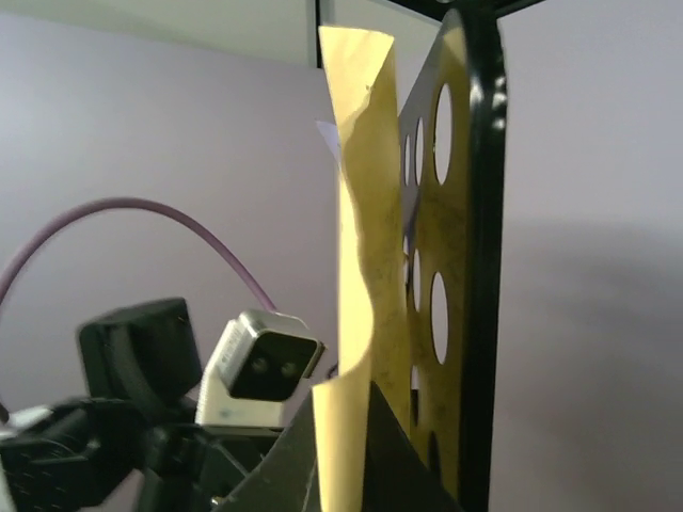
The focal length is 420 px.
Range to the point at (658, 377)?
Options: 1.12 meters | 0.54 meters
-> 0.54 meters
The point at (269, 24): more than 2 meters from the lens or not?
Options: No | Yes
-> No
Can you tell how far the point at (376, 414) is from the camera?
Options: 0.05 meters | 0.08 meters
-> 0.08 meters
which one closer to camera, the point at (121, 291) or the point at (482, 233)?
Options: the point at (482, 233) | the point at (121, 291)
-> the point at (482, 233)
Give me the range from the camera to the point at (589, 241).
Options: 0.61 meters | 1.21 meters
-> 0.61 meters
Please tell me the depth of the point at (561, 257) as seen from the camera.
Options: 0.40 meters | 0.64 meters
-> 0.64 meters
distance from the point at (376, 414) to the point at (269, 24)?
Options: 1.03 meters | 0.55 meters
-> 1.03 meters
